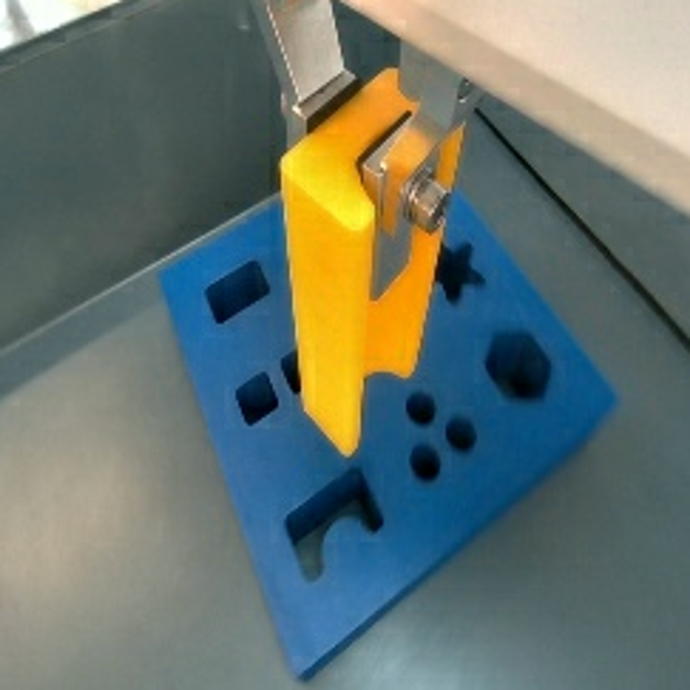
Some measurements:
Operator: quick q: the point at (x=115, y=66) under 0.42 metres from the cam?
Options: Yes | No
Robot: Yes
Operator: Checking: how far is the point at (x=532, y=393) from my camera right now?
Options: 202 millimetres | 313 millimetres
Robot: 313 millimetres
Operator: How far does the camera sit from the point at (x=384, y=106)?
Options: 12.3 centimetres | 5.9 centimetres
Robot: 12.3 centimetres
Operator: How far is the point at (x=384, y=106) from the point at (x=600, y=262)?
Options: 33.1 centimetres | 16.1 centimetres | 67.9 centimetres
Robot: 33.1 centimetres
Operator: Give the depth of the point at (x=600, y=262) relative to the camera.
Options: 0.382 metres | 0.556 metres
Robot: 0.382 metres
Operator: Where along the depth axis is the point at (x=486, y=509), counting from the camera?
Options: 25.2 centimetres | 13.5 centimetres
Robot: 25.2 centimetres
